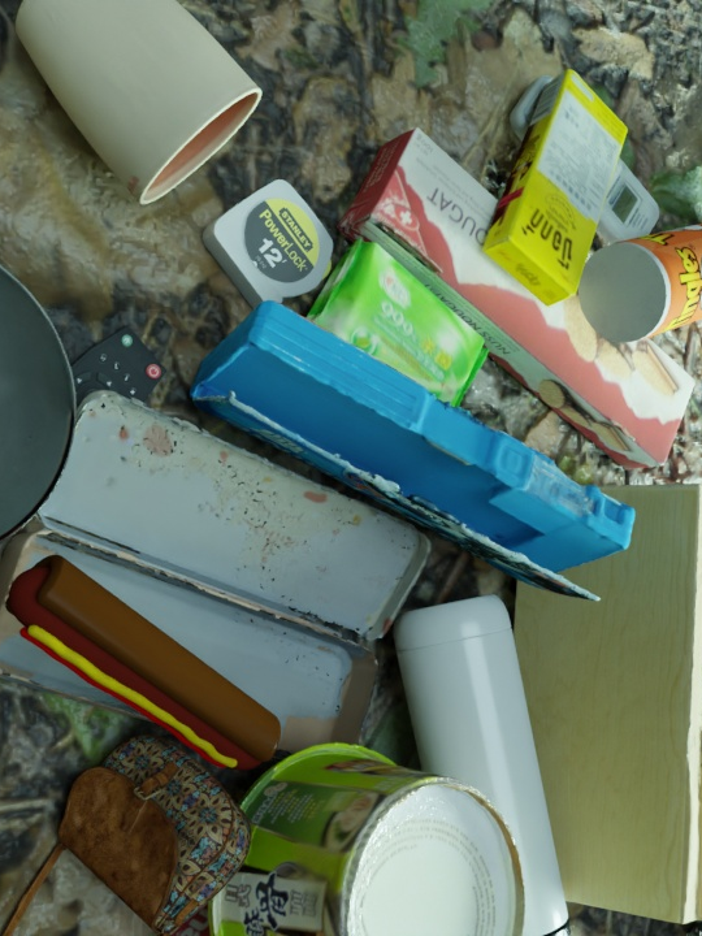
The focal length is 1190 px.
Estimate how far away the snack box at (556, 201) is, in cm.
75.1
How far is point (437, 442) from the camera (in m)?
0.619
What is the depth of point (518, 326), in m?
0.743
